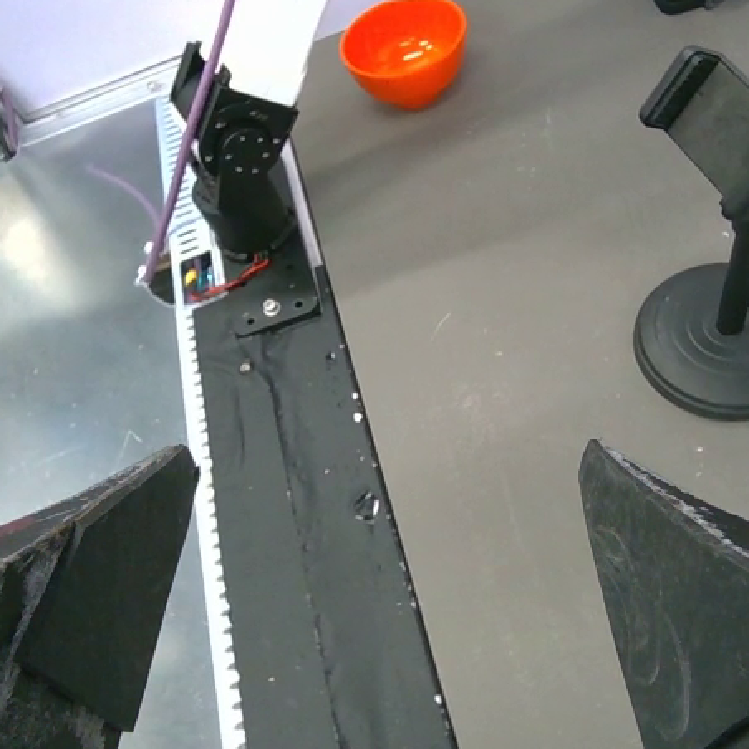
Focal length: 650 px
<question>Measure the width of the orange bowl at pixel (401, 47) from the image.</question>
<answer>0.113 metres</answer>
<question>Measure the orange bowl at pixel (401, 47) to the phone stand at pixel (726, 340), straight line.</question>
<answer>0.399 metres</answer>
<question>Find which of the phone stand at pixel (726, 340) and the orange bowl at pixel (401, 47) lies farther from the camera.</question>
<answer>The orange bowl</answer>
